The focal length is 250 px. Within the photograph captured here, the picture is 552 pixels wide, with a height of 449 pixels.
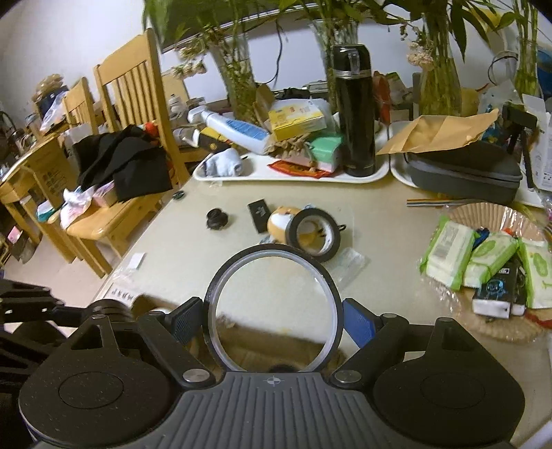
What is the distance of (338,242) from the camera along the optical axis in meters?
0.333

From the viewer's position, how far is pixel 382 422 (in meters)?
0.039

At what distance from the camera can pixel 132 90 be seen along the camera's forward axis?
2.435 ft

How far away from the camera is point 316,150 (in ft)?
1.445

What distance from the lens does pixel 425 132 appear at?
32.8 centimetres

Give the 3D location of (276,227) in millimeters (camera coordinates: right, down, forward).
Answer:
(5, -17, 347)

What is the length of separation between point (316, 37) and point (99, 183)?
29.22 inches

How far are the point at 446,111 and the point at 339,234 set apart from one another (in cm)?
38.0

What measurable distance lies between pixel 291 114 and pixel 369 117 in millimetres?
159

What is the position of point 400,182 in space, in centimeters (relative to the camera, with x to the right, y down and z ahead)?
(23.1, -10.5, 42.3)

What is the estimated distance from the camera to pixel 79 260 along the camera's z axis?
1243mm

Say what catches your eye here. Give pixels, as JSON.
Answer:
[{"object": "woven basket", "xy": [500, 214]}, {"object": "thin brown tape ring", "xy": [274, 307]}]

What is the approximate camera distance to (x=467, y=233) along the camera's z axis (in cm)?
26.1

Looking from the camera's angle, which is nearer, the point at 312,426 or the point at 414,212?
the point at 312,426

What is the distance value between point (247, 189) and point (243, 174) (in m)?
0.052

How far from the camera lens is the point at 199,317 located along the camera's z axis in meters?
0.122

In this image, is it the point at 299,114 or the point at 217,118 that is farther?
the point at 217,118

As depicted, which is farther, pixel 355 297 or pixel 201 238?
pixel 201 238
